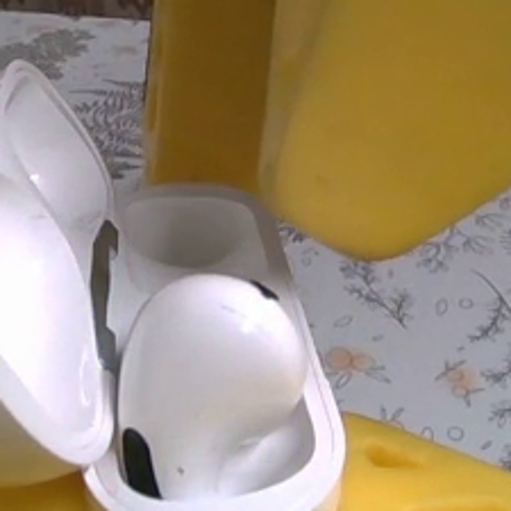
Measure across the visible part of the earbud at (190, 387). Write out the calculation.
True span: about 1.4 cm
Edge pixels: (119, 387), (303, 387)
Apparent span = 303 - 119 = 184 px
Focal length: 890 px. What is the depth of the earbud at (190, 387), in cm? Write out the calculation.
Depth = focal length * true span / apparent span = 890 * 1.4 / 184 = 6.8 cm
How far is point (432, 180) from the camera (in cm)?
7.8
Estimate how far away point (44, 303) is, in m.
0.072
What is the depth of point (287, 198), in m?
0.082
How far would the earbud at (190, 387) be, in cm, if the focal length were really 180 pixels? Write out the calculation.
Depth = focal length * true span / apparent span = 180 * 1.4 / 184 = 1.4 cm
